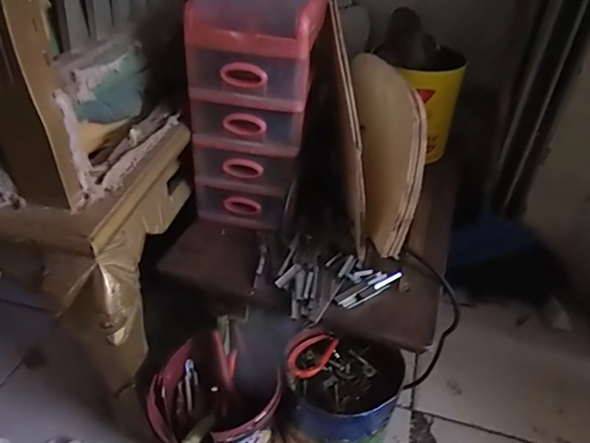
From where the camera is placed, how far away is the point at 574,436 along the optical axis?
2.159 ft

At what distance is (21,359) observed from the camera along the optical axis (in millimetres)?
700

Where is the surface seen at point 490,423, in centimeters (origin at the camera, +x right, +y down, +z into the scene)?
(28.8, 29.7, 67.4)

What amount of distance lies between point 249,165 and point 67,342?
16.14 inches

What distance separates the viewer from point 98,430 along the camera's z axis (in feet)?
2.04

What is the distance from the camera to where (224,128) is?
533 millimetres

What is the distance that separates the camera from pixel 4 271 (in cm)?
44.9

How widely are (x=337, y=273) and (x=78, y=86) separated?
1.081 ft

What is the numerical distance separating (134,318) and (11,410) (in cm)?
32.5

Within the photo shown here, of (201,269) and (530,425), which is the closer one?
(201,269)

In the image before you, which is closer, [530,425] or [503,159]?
[530,425]

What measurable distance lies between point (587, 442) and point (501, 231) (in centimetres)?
33.9

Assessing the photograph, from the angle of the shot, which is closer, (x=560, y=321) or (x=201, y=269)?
(x=201, y=269)

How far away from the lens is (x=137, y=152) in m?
0.47

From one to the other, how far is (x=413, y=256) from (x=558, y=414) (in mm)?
366

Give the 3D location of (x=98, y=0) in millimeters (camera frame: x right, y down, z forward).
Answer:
(-239, -269, 565)

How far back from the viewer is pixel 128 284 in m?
0.46

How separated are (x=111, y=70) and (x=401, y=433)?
1.926 feet

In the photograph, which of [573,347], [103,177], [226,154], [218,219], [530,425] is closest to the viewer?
[103,177]

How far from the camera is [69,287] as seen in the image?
433mm

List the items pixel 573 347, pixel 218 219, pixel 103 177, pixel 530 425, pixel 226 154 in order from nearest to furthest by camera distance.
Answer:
pixel 103 177, pixel 226 154, pixel 218 219, pixel 530 425, pixel 573 347

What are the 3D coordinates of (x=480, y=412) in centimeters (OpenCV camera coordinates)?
(27.8, 28.6, 68.6)

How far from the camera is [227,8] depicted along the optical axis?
0.51m
